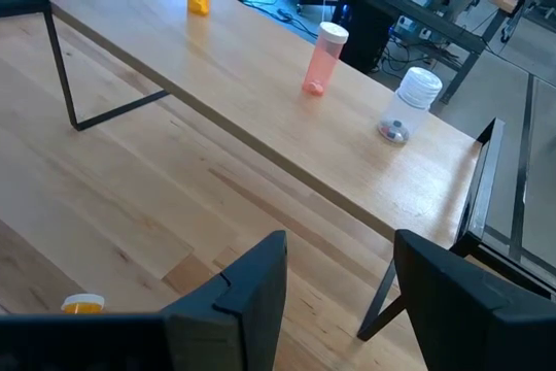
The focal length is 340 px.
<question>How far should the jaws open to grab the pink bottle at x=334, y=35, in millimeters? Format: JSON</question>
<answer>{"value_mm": 23}</answer>
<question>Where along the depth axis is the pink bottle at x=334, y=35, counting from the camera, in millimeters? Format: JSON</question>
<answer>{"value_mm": 282}</answer>
